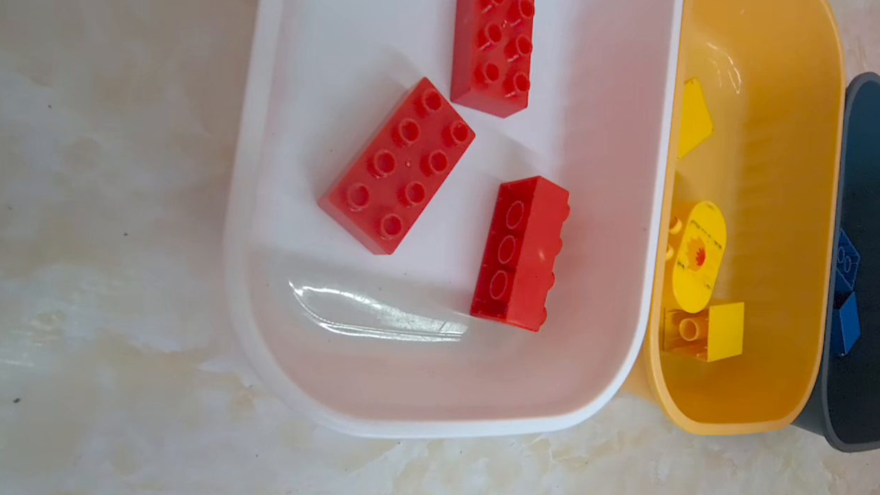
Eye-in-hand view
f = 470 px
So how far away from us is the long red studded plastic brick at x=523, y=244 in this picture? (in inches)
About 8.3 in.
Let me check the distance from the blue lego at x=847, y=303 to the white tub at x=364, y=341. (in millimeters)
About 388 mm.
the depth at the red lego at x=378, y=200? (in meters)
About 0.186 m.
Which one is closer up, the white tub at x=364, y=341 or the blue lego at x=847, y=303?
The white tub.
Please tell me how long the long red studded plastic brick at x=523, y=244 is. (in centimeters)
About 6.3 cm.
